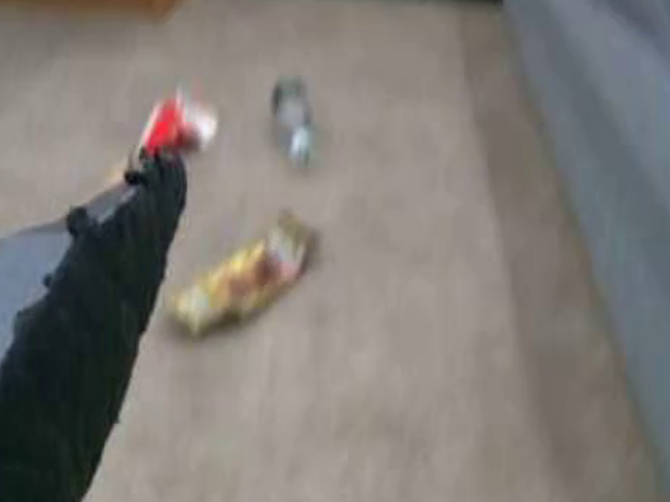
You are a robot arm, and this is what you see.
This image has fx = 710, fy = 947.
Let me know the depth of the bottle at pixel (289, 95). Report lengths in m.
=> 1.174 metres.
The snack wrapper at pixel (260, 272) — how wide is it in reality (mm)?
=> 72 millimetres.
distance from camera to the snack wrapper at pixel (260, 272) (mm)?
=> 869 millimetres.
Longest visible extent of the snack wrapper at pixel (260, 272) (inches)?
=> 8.0 inches.
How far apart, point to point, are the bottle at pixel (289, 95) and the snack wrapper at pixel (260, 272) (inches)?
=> 14.2 inches.
